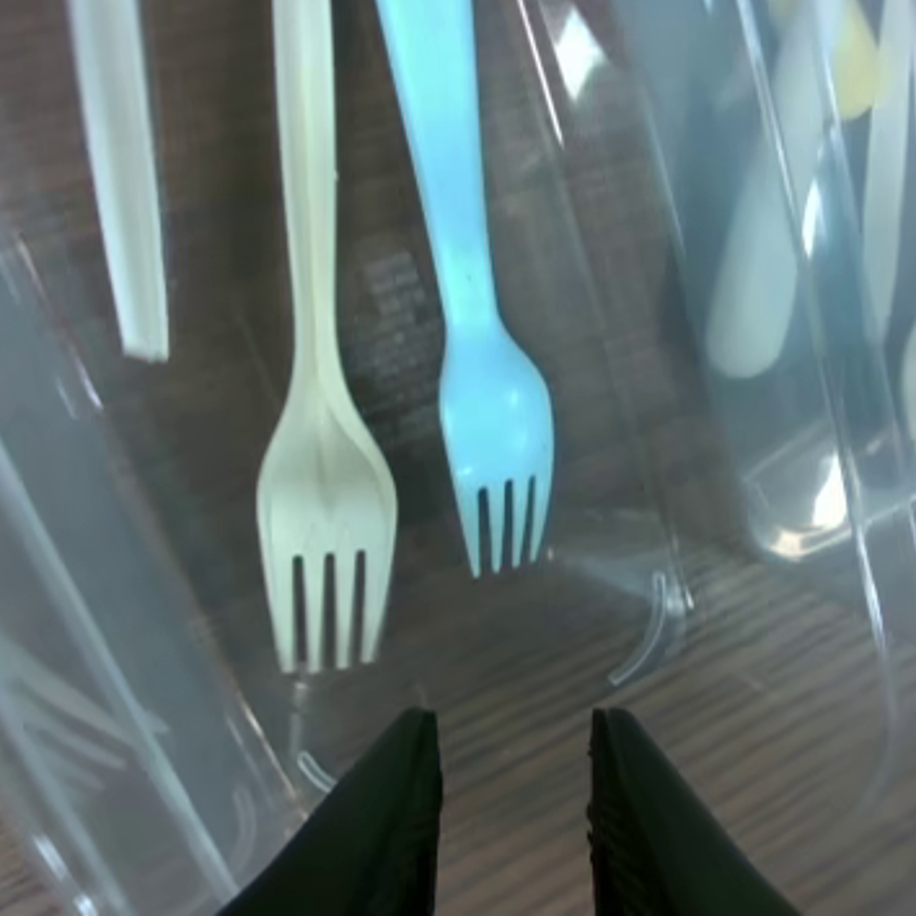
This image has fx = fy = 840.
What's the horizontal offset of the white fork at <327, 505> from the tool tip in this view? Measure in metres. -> Left 0.037 m.
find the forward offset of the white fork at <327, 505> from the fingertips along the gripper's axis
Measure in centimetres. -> Around 7.3 cm.
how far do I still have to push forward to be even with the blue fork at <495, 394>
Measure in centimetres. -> Around 9.9 cm.
